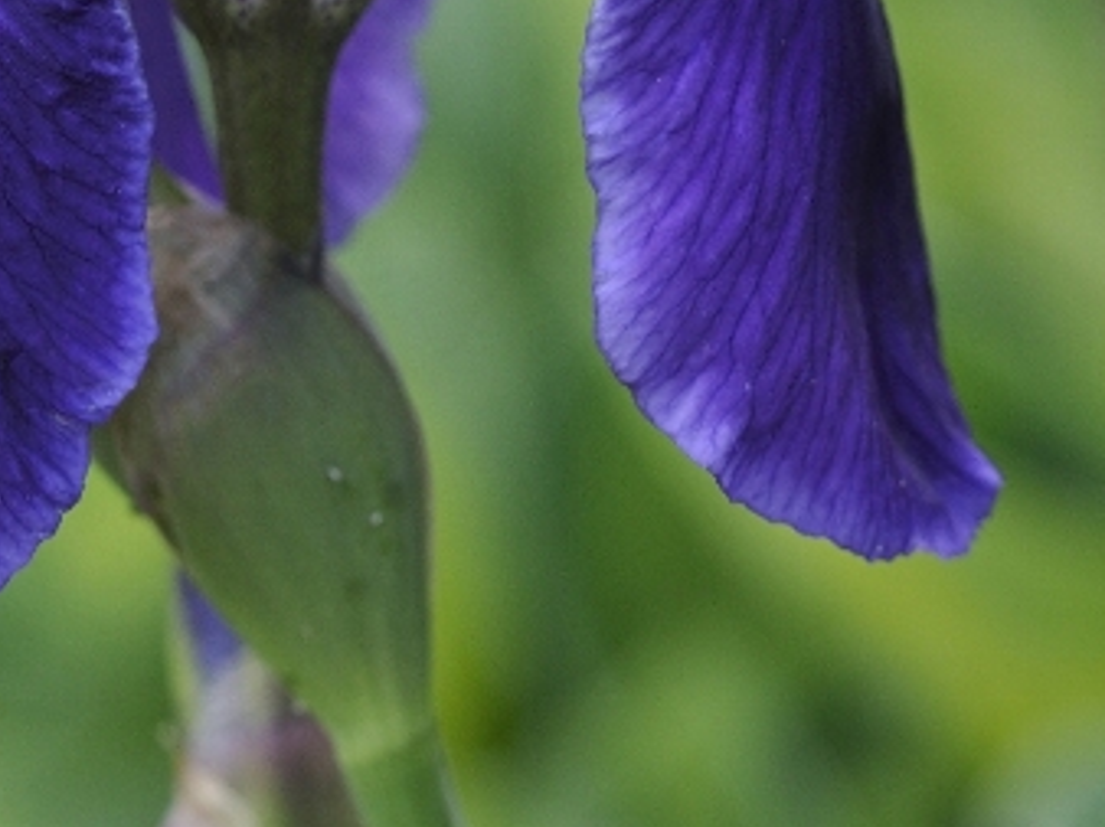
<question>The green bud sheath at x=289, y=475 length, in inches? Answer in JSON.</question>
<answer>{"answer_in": 1.5}</answer>
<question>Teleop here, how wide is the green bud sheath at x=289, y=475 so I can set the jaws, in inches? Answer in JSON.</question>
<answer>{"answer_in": 0.7}</answer>
